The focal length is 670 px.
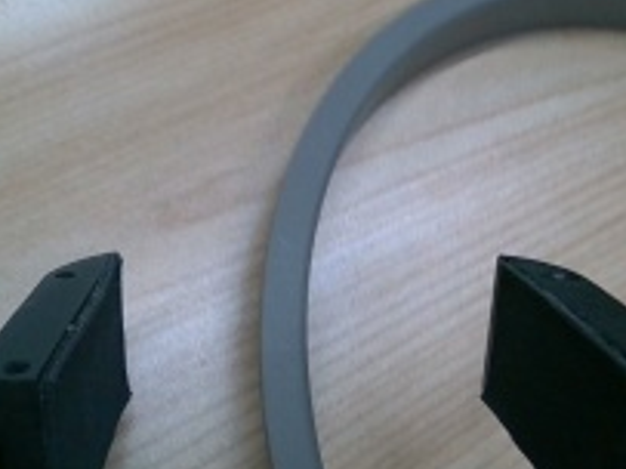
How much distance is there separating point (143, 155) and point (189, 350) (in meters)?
0.04

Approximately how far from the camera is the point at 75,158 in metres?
0.13

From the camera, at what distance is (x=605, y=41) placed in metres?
0.18

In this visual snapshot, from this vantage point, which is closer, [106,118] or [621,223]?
[106,118]

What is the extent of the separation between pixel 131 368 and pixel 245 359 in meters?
0.02

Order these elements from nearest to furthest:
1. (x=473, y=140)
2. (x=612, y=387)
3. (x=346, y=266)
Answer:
(x=612, y=387) → (x=346, y=266) → (x=473, y=140)

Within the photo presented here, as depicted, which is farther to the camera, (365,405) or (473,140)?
(473,140)

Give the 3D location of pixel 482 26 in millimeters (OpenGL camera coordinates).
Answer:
(40, 49, -166)

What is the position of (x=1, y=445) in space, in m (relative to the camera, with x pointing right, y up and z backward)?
(-0.032, -0.022, -0.065)

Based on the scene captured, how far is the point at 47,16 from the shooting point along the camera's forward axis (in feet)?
0.46

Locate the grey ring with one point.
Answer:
[294,279]

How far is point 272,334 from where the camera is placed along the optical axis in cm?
11.0

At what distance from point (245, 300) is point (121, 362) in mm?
27

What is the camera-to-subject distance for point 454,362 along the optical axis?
0.13 metres

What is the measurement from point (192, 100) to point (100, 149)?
0.02 metres

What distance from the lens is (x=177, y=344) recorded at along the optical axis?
0.12 meters

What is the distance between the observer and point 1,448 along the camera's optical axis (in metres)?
0.07

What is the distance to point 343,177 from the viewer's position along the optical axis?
14.1 cm
